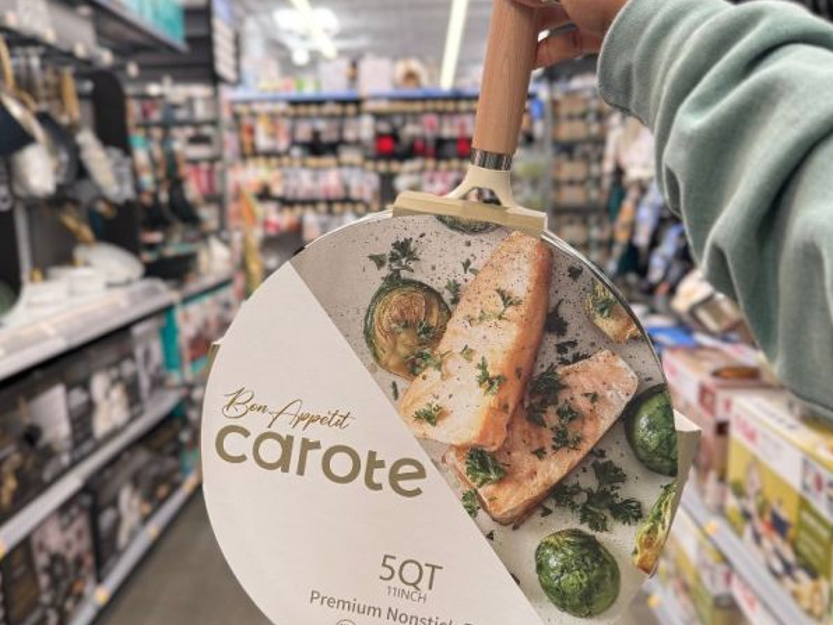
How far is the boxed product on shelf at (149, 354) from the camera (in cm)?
368.2
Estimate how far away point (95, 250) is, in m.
3.543
